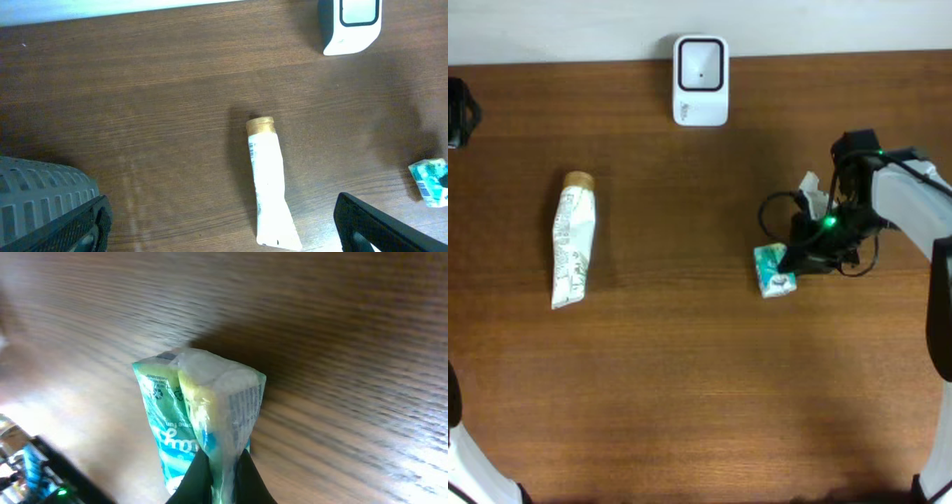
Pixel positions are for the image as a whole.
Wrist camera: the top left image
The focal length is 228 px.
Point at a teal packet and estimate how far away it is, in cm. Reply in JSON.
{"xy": [431, 180], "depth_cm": 38.8}
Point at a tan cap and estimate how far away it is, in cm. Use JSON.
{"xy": [261, 125], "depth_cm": 38.2}
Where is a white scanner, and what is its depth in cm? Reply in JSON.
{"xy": [350, 25], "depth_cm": 39.2}
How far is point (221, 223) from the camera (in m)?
0.392
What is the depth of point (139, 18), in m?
0.438
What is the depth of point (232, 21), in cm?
45.1
